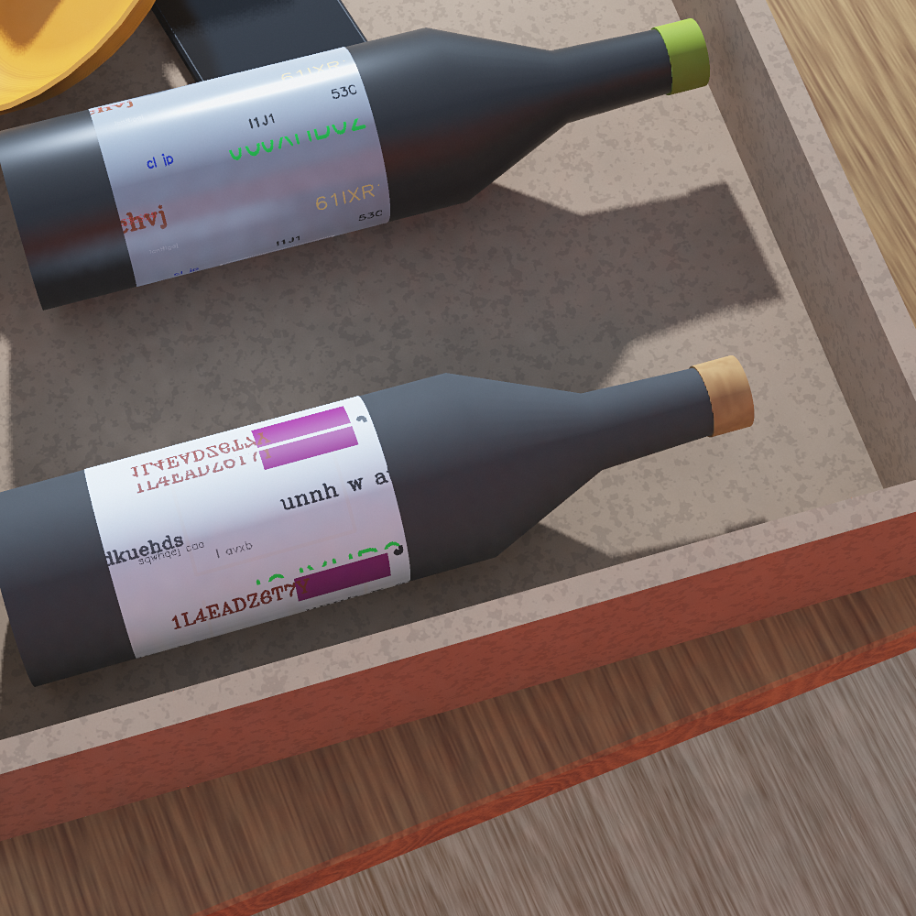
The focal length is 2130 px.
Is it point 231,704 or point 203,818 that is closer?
point 231,704

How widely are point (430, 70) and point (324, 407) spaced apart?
0.501 feet

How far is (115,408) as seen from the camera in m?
0.897

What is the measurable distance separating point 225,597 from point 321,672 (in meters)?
0.054

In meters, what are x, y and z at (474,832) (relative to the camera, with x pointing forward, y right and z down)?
(1.750, 0.013, 0.308)

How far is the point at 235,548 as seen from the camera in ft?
2.611

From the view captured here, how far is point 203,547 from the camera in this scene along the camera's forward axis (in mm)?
794

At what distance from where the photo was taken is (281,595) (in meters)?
0.810

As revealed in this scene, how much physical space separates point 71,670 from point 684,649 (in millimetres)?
243

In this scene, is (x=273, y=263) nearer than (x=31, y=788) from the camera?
No

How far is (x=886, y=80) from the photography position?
0.979m

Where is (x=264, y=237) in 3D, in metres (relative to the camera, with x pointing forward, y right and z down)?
(0.883, -0.080, -0.091)

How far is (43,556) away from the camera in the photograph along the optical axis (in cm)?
78.7

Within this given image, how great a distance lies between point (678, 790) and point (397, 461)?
1.021m

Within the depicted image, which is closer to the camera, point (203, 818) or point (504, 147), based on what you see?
point (203, 818)

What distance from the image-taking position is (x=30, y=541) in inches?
31.04

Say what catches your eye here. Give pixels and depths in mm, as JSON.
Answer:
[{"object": "bottle", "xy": [307, 148], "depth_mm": 866}]

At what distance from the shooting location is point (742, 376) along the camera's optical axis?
0.849 metres
